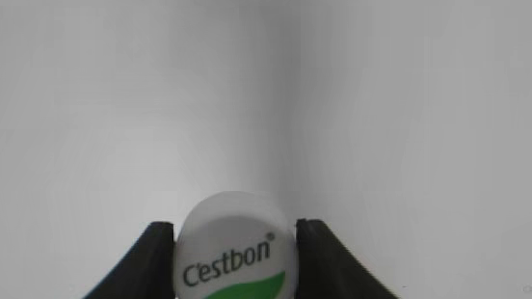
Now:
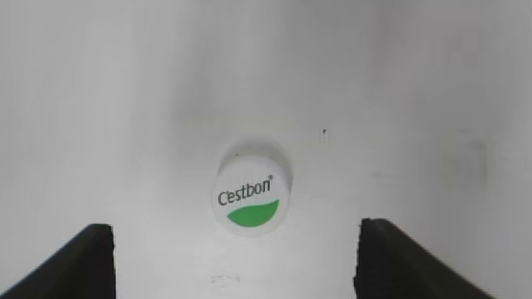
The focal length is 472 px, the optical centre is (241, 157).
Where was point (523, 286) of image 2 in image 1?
[303, 85]
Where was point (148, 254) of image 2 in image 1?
[51, 109]
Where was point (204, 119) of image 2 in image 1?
[69, 3]
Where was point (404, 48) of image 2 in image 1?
out of view
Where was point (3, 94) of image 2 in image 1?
out of view
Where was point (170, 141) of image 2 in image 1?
[48, 23]
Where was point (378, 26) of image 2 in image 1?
out of view
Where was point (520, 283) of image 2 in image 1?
[300, 83]
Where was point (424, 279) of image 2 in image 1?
on the gripper
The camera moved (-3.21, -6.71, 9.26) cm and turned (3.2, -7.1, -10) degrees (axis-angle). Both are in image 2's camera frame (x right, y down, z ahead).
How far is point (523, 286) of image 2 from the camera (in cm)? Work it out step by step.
In image 1: (303, 85)
Lens distortion: small
Without the rotation = (303, 85) rotated by (-3.2, 7.1, 10) degrees = (373, 127)
Parallax in y = 127 - 286 = -159 px
Pixels from centre = 127 - 157 = -30 px
Depth = (focal length * move down - pixels from centre * move ahead) / parallax = (472 * (-6.71) - (-30) * 9.26) / (-159) = (-3167.12 - (-277.8)) / (-159) = -2889.32 / (-159) = 18.2 cm
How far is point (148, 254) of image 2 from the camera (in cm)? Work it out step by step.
In image 1: (51, 109)
Lens distortion: small
Without the rotation = (51, 109) rotated by (-3.2, 7.1, 10) degrees = (125, 111)
Parallax in y = 111 - 254 = -143 px
Pixels from centre = 111 - 157 = -46 px
Depth = (focal length * move down - pixels from centre * move ahead) / parallax = (472 * (-6.71) - (-46) * 9.26) / (-143) = (-3167.12 - (-425.96)) / (-143) = -2741.16 / (-143) = 19.2 cm
